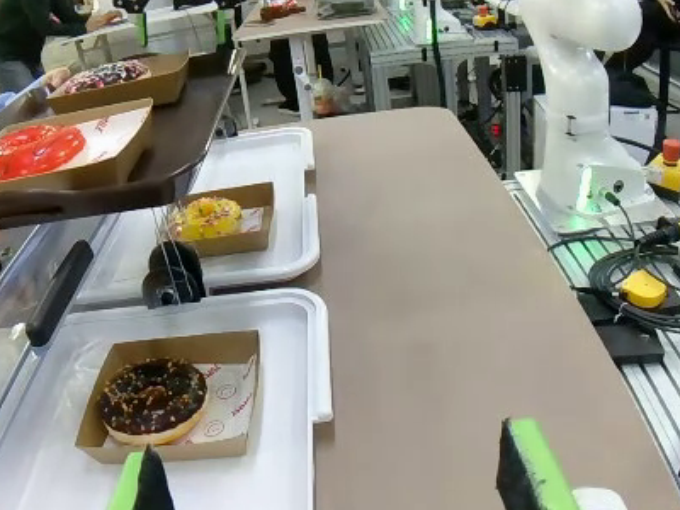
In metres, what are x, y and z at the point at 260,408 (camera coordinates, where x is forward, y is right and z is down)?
(0.494, -0.064, 0.127)

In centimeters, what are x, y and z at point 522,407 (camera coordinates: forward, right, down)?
(47.7, 15.0, 12.2)

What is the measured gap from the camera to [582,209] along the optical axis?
38.64 inches

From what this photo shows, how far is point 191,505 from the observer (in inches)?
16.27

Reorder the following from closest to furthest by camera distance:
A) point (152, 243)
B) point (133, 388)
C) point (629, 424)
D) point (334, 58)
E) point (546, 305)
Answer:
point (629, 424), point (133, 388), point (546, 305), point (152, 243), point (334, 58)

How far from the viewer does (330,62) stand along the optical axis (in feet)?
10.133

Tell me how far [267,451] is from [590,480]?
0.803 feet

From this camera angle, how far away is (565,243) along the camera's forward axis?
947 millimetres

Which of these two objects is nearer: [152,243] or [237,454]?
[237,454]

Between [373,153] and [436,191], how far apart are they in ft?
0.564

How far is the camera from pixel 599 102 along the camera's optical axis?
3.009ft

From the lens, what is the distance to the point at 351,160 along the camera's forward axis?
0.937 meters

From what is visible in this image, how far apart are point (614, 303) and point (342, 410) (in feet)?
1.497

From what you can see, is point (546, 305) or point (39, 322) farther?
point (546, 305)

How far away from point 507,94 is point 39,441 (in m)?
2.404

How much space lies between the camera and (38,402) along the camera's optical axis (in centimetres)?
52.5

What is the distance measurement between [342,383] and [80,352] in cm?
26.8

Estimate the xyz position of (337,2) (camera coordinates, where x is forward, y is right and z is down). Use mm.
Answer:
(2284, 5, -988)

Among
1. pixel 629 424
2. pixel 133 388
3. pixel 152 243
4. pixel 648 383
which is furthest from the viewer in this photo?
pixel 152 243

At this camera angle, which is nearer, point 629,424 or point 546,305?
point 629,424

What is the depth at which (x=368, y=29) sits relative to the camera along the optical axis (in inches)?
106.70

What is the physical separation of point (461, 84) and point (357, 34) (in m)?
0.551

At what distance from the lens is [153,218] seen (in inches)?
31.87
